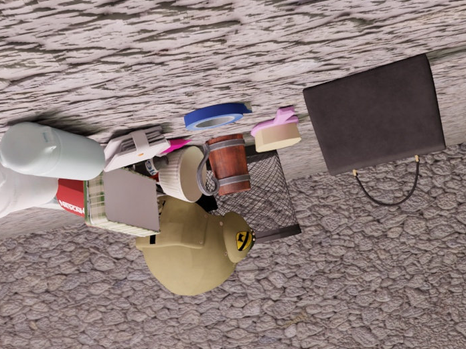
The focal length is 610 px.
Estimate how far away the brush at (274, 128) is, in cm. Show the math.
Edge pixels: (250, 133), (298, 120)
Actual size parallel to the image plane ~ 9.2 cm
Size in pixels = sqrt((298 - 250)**2 + (133 - 120)**2) = 50 px
Depth = focal length * actual size / size in pixels = 610 * 9.2 / 50 = 112.2 cm
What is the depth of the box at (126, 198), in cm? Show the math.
Edge pixels: (84, 202), (158, 202)
Actual size parallel to the image plane ~ 13.5 cm
Size in pixels = 158 - 84 = 74 px
Depth = focal length * actual size / size in pixels = 610 * 13.5 / 74 = 111.3 cm
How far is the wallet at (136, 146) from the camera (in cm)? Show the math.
Edge pixels: (103, 168), (169, 146)
Actual size parallel to the image plane ~ 11.3 cm
Size in pixels = sqrt((169 - 103)**2 + (168 - 146)**2) = 70 px
Depth = focal length * actual size / size in pixels = 610 * 11.3 / 70 = 98.5 cm
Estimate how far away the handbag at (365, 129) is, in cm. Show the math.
Edge pixels: (360, 71), (400, 204)
Actual size parallel to the image plane ~ 20.2 cm
Size in pixels = sqrt((400 - 360)**2 + (204 - 71)**2) = 139 px
Depth = focal length * actual size / size in pixels = 610 * 20.2 / 139 = 88.6 cm
